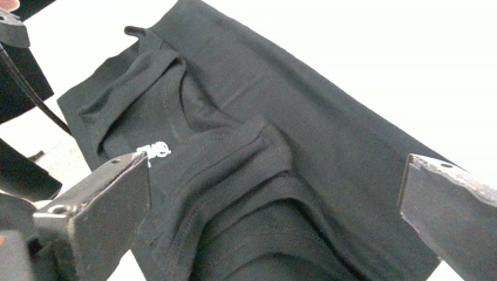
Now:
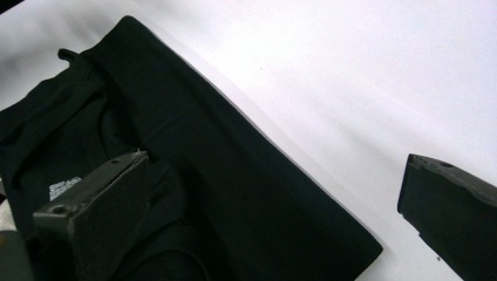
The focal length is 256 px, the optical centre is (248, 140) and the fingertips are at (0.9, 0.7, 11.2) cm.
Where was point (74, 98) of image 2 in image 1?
[154, 66]
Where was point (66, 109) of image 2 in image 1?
[149, 75]
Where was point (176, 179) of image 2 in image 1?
[275, 133]
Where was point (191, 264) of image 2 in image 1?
[300, 213]
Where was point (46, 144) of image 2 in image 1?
[129, 110]
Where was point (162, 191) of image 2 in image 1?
[261, 145]
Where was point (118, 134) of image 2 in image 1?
[202, 97]
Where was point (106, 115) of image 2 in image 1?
[185, 81]
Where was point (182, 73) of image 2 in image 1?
[252, 41]
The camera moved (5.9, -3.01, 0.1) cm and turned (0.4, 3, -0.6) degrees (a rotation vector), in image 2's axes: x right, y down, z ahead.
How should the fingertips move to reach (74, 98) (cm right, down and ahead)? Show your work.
Same point in image 1: (154, 66)
Lens distortion: small
Without the rotation = (154, 66) rotated by (-0.4, -3, 0.6) degrees = (139, 65)
Shift in x = 139 - 74 = 65 px
Pixels from centre = 139 - 248 = -109 px
Depth = (focal length * move right - pixels from centre * move ahead) / shift = (256 * 5.9 - (-109) * 0.1) / 65 = (1510.4 - (-10.9)) / 65 = 1521.3 / 65 = 23.4 cm
Right of the camera: about -16.1 cm
Down from the camera: about -3.8 cm
Offset = (right, down, depth) - fingertips = (-16.1, -3.8, 23.4) - (0.9, 0.7, 11.2) = (-17.0, -4.5, 12.2) cm
Would the fingertips close on that exact spot? no
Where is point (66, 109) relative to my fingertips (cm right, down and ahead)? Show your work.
Same point in image 1: (149, 75)
Lens distortion: small
Without the rotation = (149, 75) rotated by (-0.4, -3, 0.6) degrees = (134, 74)
Shift in x = 134 - 66 = 68 px
Pixels from centre = 134 - 248 = -114 px
Depth = (focal length * move right - pixels from centre * move ahead) / shift = (256 * 5.9 - (-114) * 0.1) / 68 = (1510.4 - (-11.4)) / 68 = 1521.8 / 68 = 22.4 cm
Right of the camera: about -16.1 cm
Down from the camera: about -2.7 cm
Offset = (right, down, depth) - fingertips = (-16.1, -2.7, 22.4) - (0.9, 0.7, 11.2) = (-17.0, -3.4, 11.2) cm
Would the fingertips close on that exact spot? no
